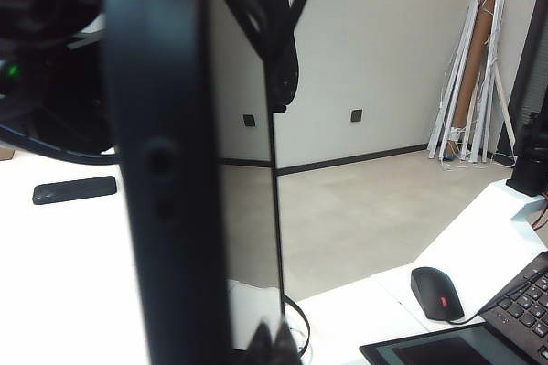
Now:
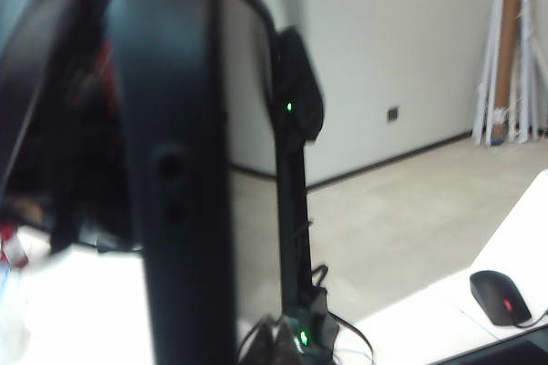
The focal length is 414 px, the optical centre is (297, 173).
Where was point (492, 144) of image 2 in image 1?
[444, 160]
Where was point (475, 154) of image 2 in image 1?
[427, 166]
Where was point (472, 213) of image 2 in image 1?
[416, 221]
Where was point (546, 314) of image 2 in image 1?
[478, 314]
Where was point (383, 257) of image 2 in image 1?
[327, 251]
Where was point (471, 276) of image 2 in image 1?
[413, 271]
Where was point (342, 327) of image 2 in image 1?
[286, 305]
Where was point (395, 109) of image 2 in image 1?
[359, 111]
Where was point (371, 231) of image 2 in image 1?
[319, 225]
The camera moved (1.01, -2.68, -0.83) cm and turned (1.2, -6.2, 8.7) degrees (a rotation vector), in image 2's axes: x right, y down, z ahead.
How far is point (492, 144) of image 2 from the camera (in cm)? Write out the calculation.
Match in image 1: (444, 160)
Lens distortion: small
Corrected for the turn = (444, 160) rotated by (-1.2, 6.2, -8.7) degrees = (493, 142)
Shift in y = 142 - 144 = -2 px, too small to triangulate
Depth ≈ 344.8 cm
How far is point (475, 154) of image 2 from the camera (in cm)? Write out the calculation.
Match in image 1: (427, 166)
Lens distortion: small
Corrected for the turn = (427, 166) rotated by (-1.2, 6.2, -8.7) degrees = (476, 151)
Shift in y = 151 - 154 = -3 px, too small to triangulate
Depth ≈ 330.7 cm
